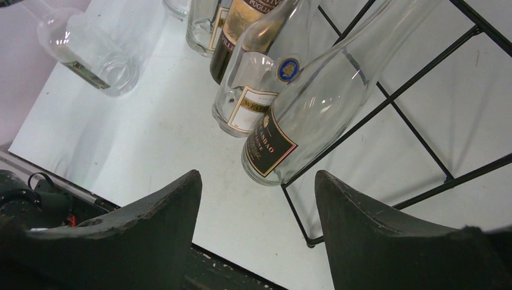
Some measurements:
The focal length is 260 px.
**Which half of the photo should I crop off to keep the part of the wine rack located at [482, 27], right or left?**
Left

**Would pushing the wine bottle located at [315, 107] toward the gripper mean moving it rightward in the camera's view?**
No

